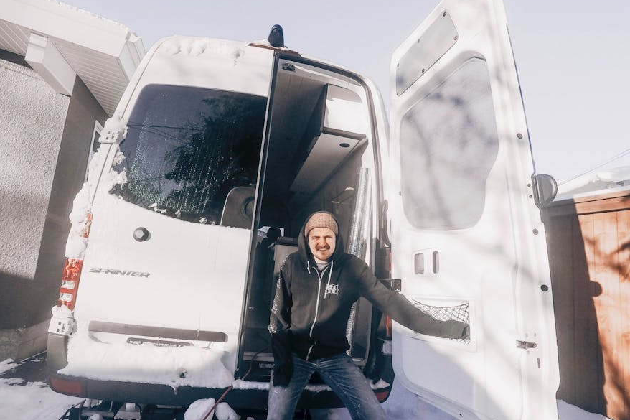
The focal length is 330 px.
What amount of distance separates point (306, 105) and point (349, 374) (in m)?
2.84

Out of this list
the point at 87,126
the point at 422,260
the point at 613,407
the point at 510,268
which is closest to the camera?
the point at 510,268

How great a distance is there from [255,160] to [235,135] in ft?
0.70

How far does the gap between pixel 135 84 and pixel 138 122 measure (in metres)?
0.28

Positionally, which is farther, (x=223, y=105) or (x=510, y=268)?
(x=223, y=105)

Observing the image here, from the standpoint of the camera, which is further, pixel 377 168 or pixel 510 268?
pixel 377 168

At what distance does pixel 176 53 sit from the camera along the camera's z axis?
2.22 metres

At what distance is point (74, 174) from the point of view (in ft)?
15.3

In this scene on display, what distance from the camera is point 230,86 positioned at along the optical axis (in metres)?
2.22

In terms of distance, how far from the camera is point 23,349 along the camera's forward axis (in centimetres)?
360

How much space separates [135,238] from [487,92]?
7.06 ft

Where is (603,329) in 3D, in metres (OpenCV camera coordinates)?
(3.07, 1.29, 3.66)

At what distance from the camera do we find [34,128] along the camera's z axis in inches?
161

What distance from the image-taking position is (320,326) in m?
2.07

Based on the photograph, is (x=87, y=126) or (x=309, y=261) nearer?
(x=309, y=261)

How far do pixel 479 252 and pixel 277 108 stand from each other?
2.76 metres

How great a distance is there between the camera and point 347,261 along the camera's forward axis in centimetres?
221

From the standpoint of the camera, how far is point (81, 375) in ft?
5.20

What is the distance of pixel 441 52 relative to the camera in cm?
220

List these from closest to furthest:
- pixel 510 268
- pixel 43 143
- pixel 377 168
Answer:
pixel 510 268 → pixel 377 168 → pixel 43 143

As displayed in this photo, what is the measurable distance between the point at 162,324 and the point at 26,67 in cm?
451

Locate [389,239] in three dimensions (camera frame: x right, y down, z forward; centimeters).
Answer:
(52, 22, 238)

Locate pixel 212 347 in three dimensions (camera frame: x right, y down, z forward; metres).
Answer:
(-0.61, 0.81, 1.84)
